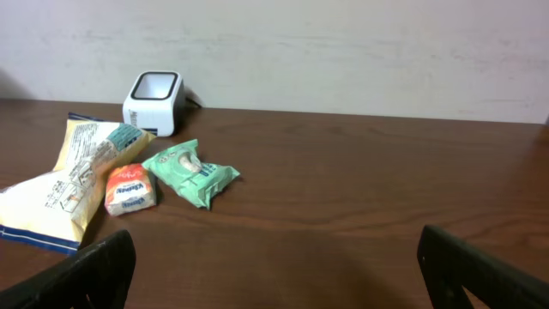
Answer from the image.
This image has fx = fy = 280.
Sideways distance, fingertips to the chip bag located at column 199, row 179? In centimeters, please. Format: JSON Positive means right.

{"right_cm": -9.0}

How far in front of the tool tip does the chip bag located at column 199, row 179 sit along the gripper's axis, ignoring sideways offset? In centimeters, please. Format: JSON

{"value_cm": 22.2}

